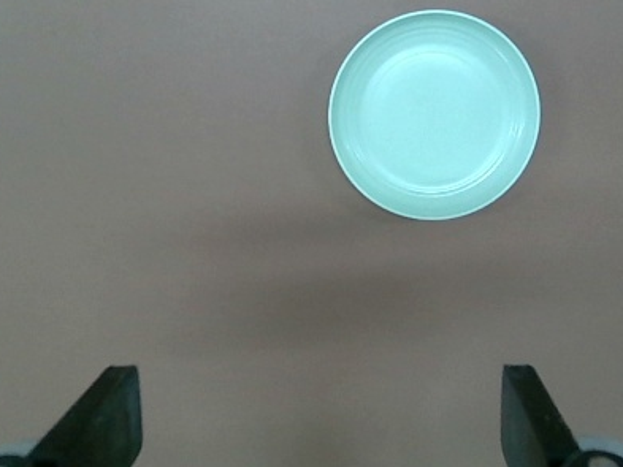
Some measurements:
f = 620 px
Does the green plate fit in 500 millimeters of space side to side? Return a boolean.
True
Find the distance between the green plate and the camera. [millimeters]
590 millimeters.
